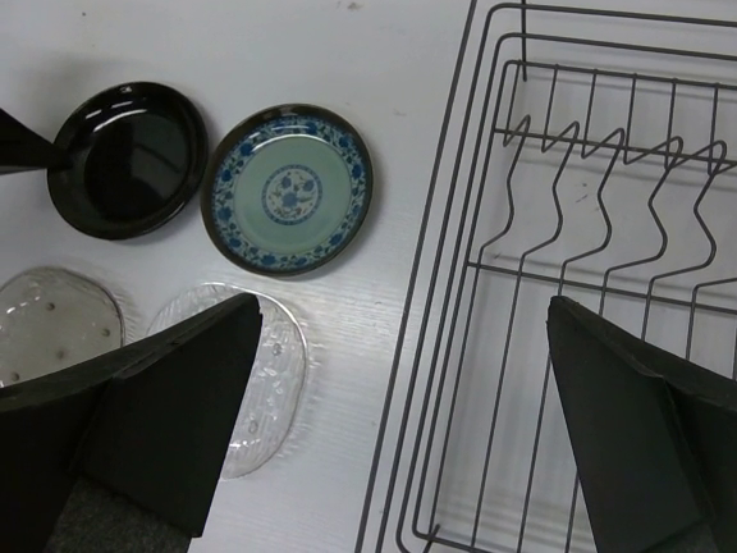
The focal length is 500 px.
After mirroring the image top-to-bottom, is the dish rack located at <627, 155> on the left or right side?
Answer:
right
Would the dish rack located at <627, 155> appear on the left or right if this photo were shown unmirrored?
Answer:
right
